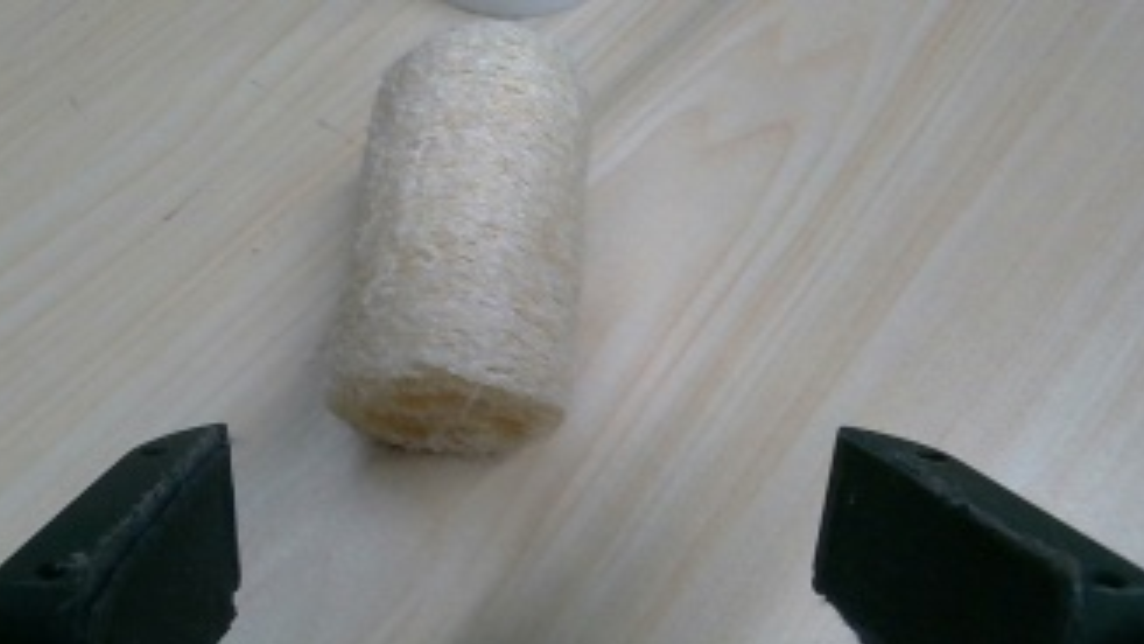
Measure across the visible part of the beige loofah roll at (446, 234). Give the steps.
Actual size ≈ 4.3 cm
Opposite edges: (357, 227), (580, 246)
Size in pixels = √((580 - 357)² + (246 - 227)²) = 224 px
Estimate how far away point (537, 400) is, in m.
0.13
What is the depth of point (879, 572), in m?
0.09
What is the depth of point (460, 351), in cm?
12.7
